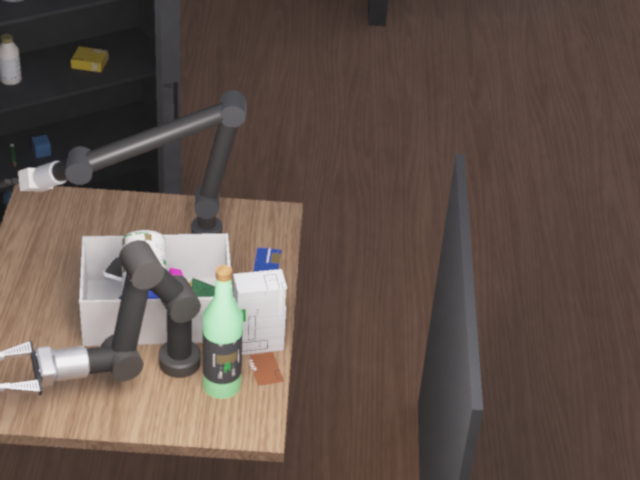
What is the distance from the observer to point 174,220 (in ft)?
10.06

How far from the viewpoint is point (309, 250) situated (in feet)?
13.18

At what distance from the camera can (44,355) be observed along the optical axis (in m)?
2.53

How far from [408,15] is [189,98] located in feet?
3.24

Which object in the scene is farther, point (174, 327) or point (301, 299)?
point (301, 299)

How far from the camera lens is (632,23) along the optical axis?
5.14 m

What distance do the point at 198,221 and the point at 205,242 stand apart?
14.5 centimetres

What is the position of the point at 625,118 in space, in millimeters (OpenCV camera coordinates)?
(1042, -414, 4645)

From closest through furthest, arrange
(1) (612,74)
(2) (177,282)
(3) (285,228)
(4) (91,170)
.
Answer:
(2) (177,282)
(4) (91,170)
(3) (285,228)
(1) (612,74)

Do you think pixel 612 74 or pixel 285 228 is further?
pixel 612 74

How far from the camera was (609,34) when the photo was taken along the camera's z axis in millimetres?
5065

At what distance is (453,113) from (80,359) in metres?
2.34

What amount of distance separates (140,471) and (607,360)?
1.31 meters

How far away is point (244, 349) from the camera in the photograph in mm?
2745

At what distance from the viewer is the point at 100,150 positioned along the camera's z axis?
9.015 feet

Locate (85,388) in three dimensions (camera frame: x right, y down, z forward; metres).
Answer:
(-0.458, 0.290, 2.658)

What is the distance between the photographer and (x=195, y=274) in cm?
291.4
